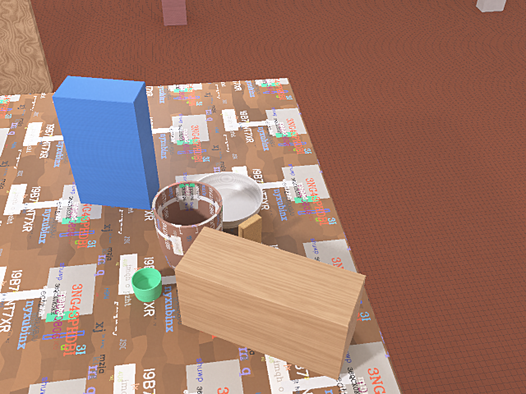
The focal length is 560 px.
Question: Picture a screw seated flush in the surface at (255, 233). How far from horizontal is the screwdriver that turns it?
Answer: 0 deg

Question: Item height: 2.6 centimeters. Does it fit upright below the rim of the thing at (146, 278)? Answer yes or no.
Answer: No

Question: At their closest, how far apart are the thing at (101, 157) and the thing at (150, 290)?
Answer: 12.9 centimeters

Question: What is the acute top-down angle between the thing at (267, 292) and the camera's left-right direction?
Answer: 22 deg

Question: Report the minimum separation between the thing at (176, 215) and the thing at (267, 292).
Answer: 0.7 centimeters

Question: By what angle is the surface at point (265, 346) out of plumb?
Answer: 0 deg

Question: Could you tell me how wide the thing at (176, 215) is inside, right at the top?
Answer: 7.7 centimeters

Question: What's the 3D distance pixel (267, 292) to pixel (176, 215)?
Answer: 21.1 centimeters

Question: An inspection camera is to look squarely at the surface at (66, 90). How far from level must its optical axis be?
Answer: 90 deg

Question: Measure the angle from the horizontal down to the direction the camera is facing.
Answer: 42 deg

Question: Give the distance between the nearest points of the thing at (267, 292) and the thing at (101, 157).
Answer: 15.8 centimeters

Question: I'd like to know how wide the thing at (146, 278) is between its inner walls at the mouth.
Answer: 3.3 centimeters

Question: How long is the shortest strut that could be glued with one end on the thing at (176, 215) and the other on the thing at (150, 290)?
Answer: 2.1 centimeters

